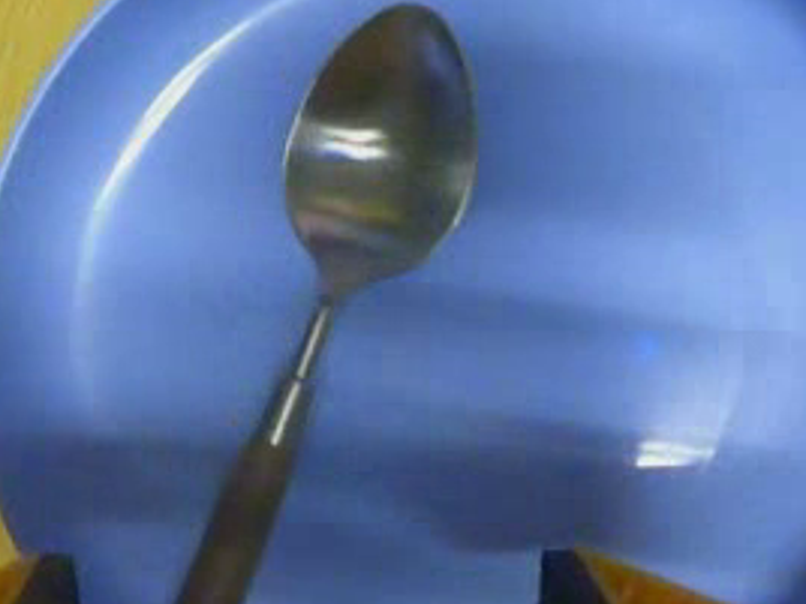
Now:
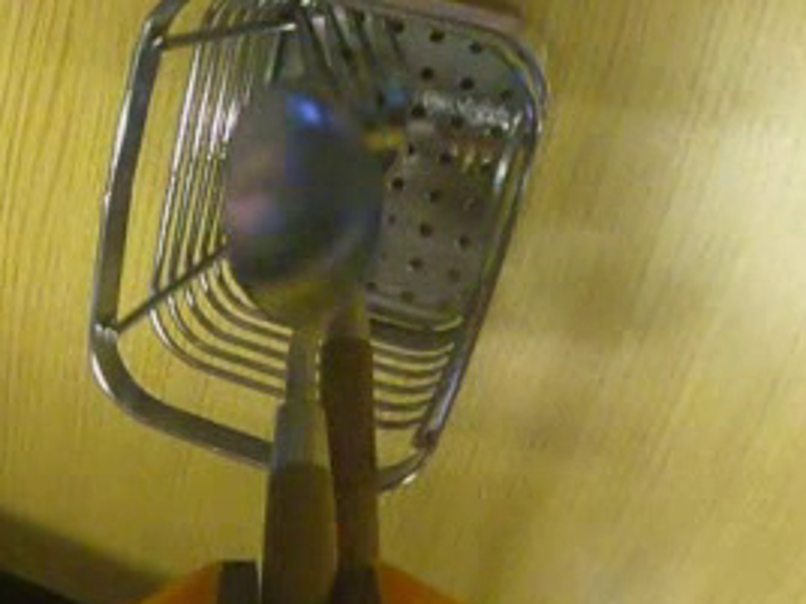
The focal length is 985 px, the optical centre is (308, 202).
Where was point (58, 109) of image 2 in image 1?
out of view
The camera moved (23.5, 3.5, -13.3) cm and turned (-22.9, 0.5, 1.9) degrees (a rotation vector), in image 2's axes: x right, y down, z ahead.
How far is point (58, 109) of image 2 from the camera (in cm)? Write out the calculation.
Match in image 1: out of view, so can't triangulate
Depth by eye ≈ 29.3 cm
